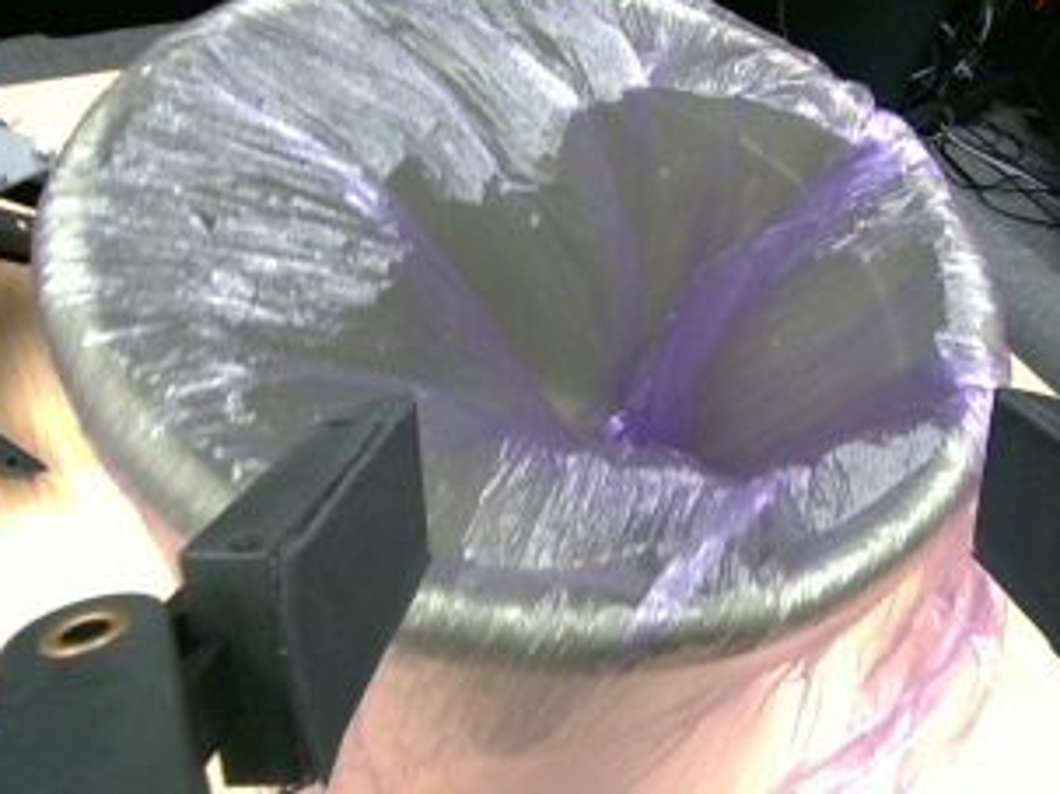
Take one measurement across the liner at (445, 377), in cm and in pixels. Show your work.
Real size ≈ 19.0 cm
Edge pixels: (61, 377), (1002, 377)
Size in the image = 1002 − 61 = 941 px
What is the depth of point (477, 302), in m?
0.223
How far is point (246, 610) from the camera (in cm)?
6.2
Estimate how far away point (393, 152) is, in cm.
20.1
